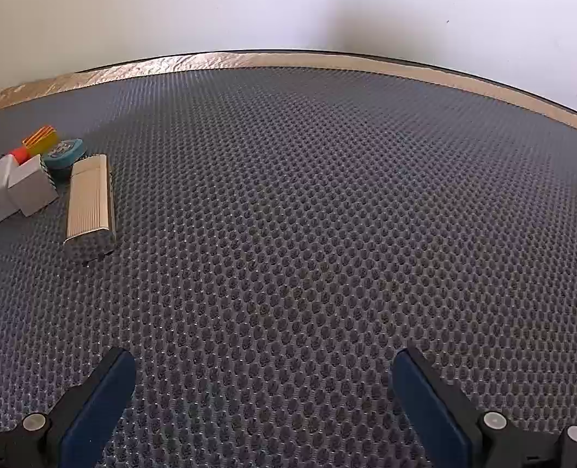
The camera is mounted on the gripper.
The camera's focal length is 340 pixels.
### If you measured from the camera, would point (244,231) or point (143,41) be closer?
point (244,231)

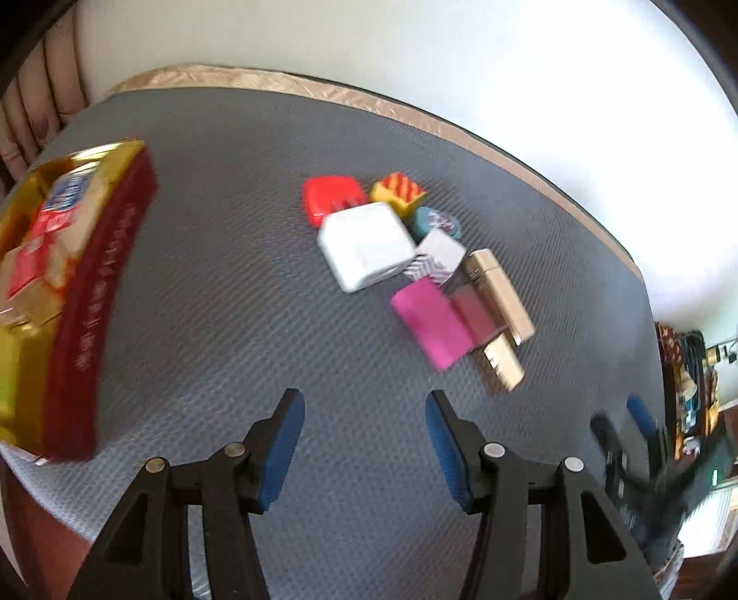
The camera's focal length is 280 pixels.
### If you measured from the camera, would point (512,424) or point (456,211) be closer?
point (512,424)

